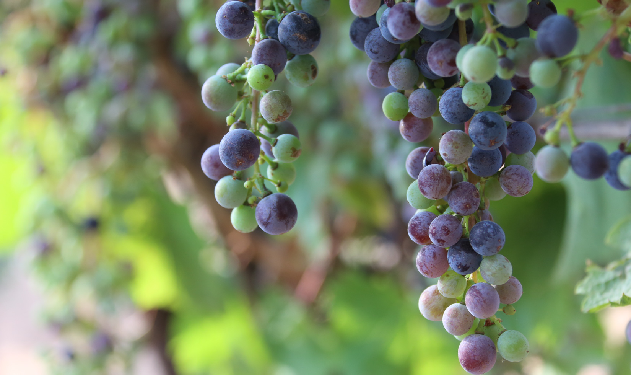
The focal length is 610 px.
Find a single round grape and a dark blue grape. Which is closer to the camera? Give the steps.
Single round grape: pixel (557, 36), depth ≈ 18.0 cm
Dark blue grape: pixel (299, 33), depth ≈ 21.2 cm
Compare the depths: 18.0 < 21.2
Closer to the camera: single round grape
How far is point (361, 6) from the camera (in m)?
0.208
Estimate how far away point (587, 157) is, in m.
0.189
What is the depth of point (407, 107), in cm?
22.3
